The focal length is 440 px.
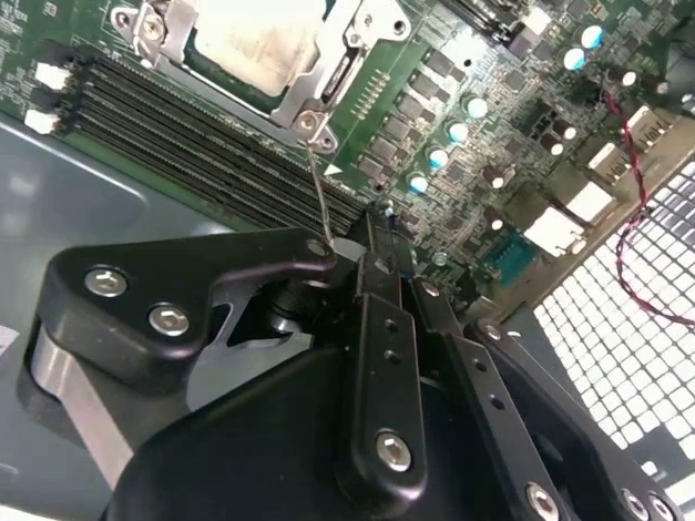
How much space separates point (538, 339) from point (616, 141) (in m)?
0.091

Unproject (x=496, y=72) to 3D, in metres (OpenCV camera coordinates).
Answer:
(0.062, -0.079, 0.183)

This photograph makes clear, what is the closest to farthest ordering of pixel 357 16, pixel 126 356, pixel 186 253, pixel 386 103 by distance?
1. pixel 126 356
2. pixel 186 253
3. pixel 357 16
4. pixel 386 103

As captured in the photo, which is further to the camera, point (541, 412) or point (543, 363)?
point (543, 363)

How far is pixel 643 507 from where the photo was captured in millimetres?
78

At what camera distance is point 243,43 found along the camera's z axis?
170mm

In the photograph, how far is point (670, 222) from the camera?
0.162m

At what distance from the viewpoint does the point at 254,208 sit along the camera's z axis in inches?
8.45

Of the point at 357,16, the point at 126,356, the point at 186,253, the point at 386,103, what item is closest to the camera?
the point at 126,356

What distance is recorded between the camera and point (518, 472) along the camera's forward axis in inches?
2.65

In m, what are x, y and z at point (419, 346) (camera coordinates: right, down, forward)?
(0.017, 0.021, 0.106)

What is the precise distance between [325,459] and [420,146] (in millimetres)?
162

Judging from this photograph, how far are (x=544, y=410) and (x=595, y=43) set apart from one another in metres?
0.148

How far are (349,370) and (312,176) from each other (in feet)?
0.463

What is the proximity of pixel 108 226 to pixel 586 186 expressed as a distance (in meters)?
0.214

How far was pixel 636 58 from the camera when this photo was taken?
0.180 metres

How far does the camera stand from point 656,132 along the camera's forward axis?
0.595ft

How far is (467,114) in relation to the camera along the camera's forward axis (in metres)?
0.191

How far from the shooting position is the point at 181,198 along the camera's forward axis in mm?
211

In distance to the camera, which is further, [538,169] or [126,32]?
[538,169]

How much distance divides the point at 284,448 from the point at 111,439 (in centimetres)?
2.5

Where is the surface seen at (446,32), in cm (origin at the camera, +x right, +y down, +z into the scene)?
(4.0, -9.2, 17.5)

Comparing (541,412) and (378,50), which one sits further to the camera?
(378,50)
